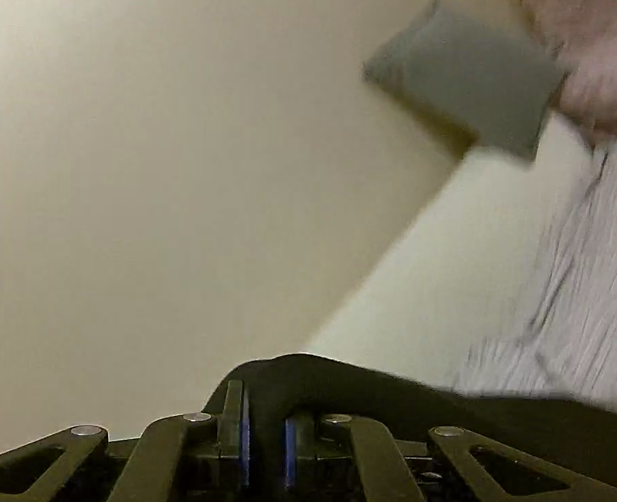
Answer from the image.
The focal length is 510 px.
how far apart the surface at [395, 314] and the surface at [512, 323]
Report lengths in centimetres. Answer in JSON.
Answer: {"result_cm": 20.1}
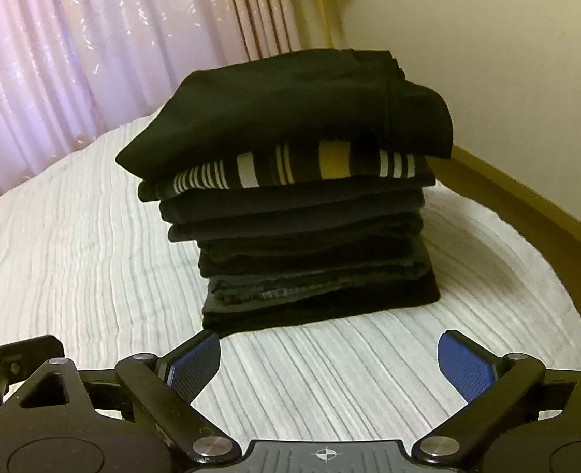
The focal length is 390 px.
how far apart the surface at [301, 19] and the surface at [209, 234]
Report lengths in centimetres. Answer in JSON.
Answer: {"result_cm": 181.5}
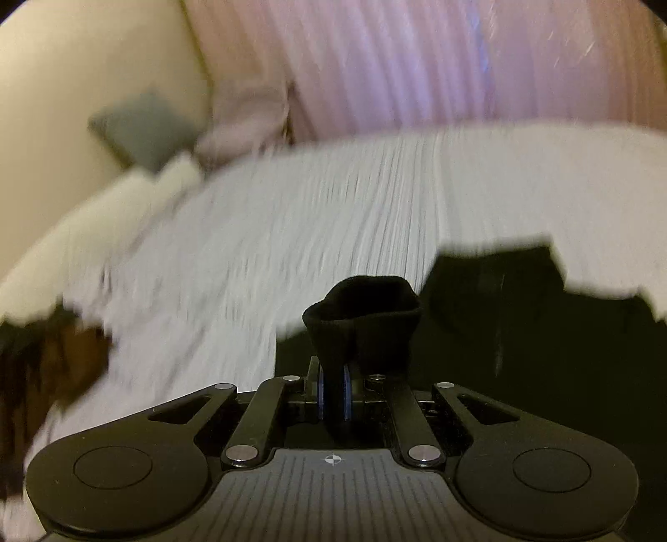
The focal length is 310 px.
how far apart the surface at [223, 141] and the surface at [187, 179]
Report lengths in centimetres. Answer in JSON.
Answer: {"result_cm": 26.1}
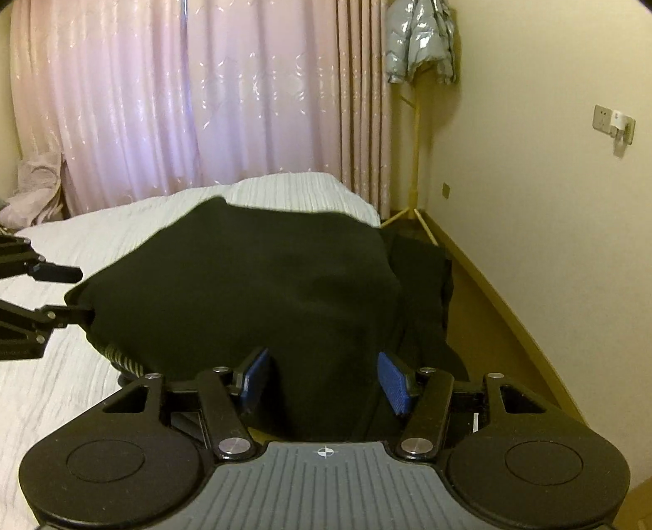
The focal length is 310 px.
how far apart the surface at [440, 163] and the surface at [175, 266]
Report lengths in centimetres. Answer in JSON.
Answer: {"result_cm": 179.1}
